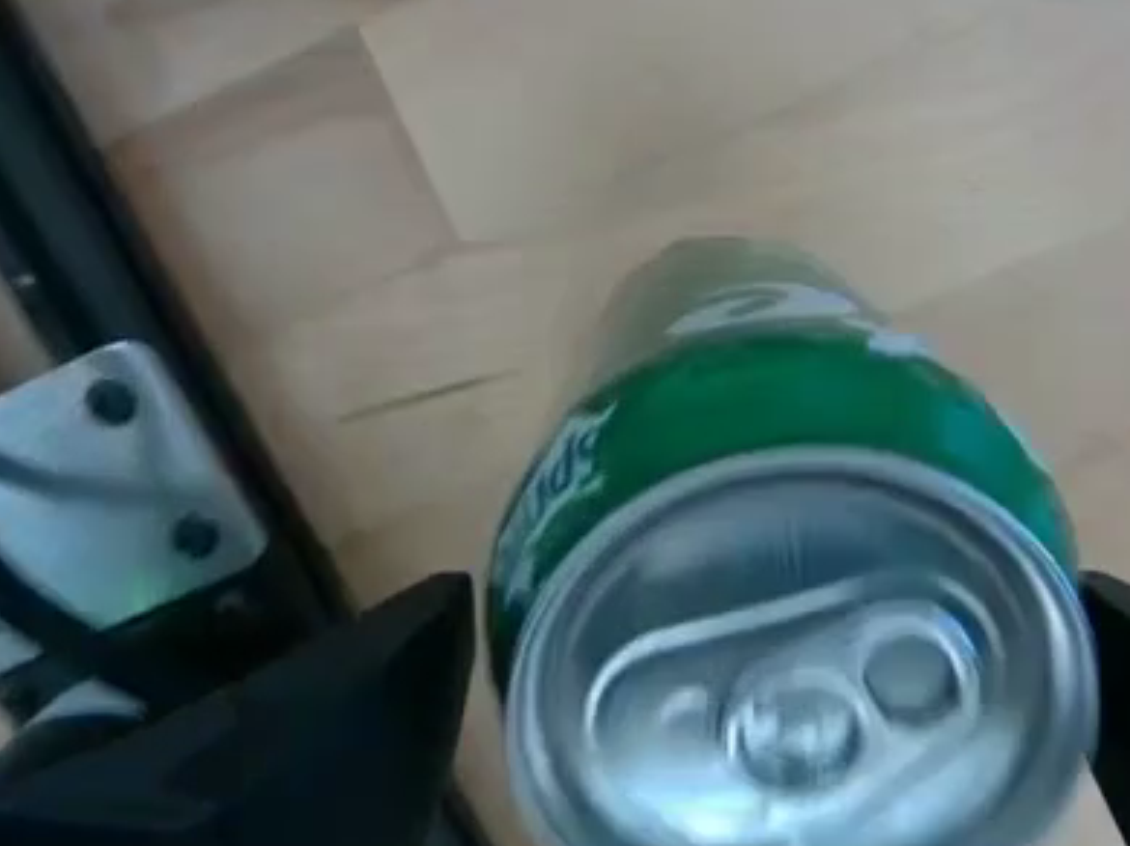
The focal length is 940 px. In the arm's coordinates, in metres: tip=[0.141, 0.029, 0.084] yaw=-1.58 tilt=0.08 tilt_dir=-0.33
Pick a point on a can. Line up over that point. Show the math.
Can: at (792, 641)
Where the gripper would land: (755, 611)
Error right in the image ≈ 0.000 m
Error up in the image ≈ 0.010 m, after correcting for the viewing angle (in raw pixels, the point is below the landing spot)
Image right, in the arm's axes = (cos(yaw), sin(yaw)) = (cos(-1.58), sin(-1.58)) = (-0.009, -1.000)
Image up, in the arm's axes = (-sin(yaw), cos(yaw)) = (1.000, -0.009)
Move = error right × image right + error up × image up = 0.000 × (-0.009, -1.000) + 0.010 × (1.000, -0.009) = (0.010, 0.000) m
New position = tip + move = (0.141, 0.029) + (0.010, 0.000) = (0.151, 0.029) m
Distance to move = √(0.010² + 0.000²) = 0.010 m
Lined up before the move (within 0.02 m)? 0.010 < 0.02, so yes
